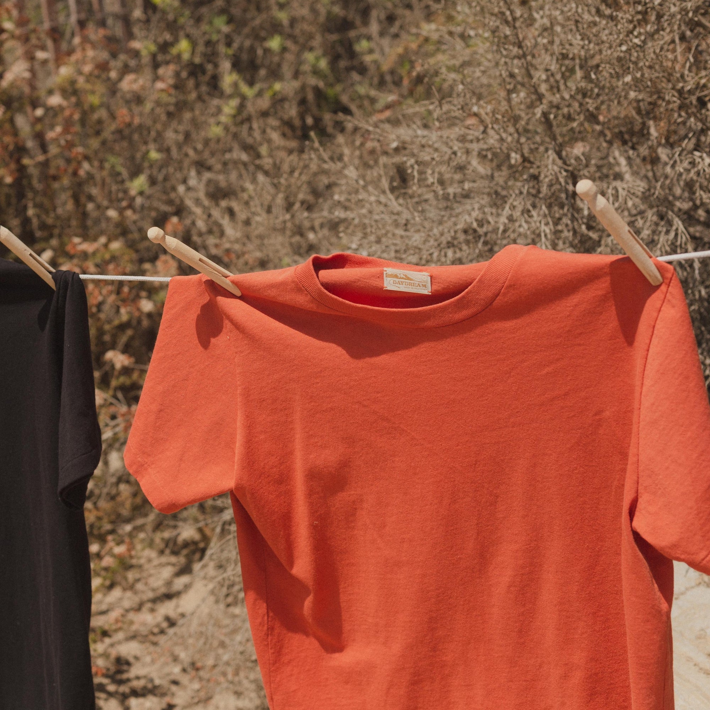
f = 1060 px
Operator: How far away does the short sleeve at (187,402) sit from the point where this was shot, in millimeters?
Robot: 1053
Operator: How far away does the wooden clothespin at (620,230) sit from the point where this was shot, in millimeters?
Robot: 888
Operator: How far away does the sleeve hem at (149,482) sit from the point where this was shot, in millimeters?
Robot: 1047
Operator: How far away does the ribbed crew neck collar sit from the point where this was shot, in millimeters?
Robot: 987
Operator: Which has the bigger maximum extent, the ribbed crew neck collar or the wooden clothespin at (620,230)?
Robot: ribbed crew neck collar
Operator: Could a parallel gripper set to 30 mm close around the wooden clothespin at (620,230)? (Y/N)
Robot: Y
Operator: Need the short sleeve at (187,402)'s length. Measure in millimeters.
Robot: 234
